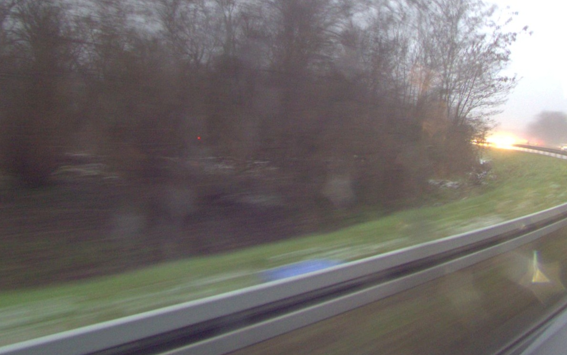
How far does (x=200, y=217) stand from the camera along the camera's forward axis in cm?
1064

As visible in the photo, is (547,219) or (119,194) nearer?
(547,219)

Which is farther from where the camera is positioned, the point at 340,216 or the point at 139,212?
the point at 340,216

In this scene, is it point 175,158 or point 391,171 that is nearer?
point 175,158

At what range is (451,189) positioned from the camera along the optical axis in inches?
799

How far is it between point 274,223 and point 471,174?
61.3ft

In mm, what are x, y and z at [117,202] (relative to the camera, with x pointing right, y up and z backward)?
(-3877, -553, -11167)

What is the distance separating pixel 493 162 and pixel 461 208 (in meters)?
31.2

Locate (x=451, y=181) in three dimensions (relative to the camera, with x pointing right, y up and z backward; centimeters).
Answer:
(825, -17, -2331)

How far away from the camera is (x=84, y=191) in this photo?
12.4 metres

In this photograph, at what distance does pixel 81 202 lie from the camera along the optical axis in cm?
1102

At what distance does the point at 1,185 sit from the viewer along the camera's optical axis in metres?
14.5

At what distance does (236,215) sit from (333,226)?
8.35ft

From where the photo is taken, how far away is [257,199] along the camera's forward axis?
1179cm

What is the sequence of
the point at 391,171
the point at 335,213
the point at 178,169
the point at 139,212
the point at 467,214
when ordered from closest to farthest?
the point at 467,214, the point at 139,212, the point at 178,169, the point at 335,213, the point at 391,171

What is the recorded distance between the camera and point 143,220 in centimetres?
997

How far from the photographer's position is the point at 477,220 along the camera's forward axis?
6967 mm

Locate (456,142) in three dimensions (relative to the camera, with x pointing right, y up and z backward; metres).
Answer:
(10.02, 1.97, -27.41)

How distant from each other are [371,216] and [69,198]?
786 cm

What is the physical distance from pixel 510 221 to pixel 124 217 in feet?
23.6

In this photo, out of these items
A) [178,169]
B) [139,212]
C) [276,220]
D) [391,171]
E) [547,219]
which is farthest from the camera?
[391,171]

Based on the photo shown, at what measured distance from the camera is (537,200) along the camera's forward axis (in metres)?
8.56

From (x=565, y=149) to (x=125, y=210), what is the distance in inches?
1307
